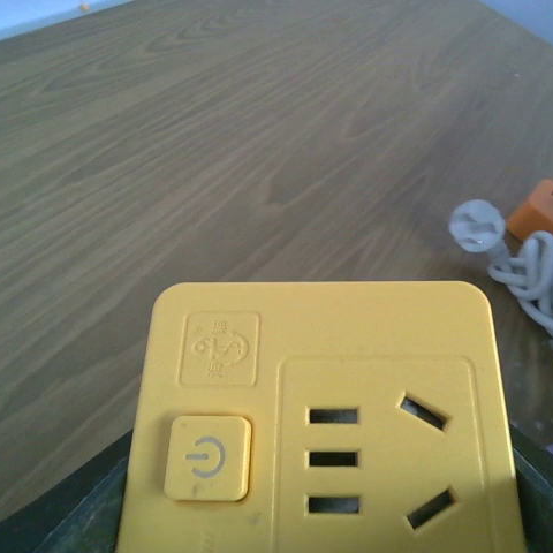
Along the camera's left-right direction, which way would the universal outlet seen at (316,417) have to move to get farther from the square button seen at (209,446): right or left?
Right.

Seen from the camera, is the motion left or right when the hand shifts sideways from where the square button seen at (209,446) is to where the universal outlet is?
Right.

